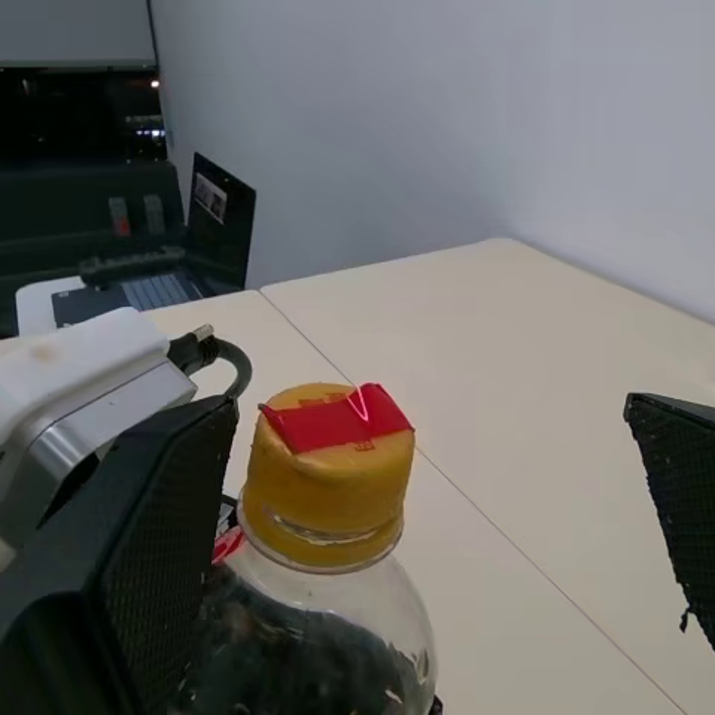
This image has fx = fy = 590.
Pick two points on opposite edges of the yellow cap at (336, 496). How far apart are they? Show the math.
True span ~ 2.7 cm
Edge pixels: (244, 487), (403, 503)
Apparent span = sqrt((403 - 244)**2 + (503 - 487)**2) = 160 px
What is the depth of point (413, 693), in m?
0.11
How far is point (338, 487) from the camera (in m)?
0.09
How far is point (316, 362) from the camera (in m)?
0.53
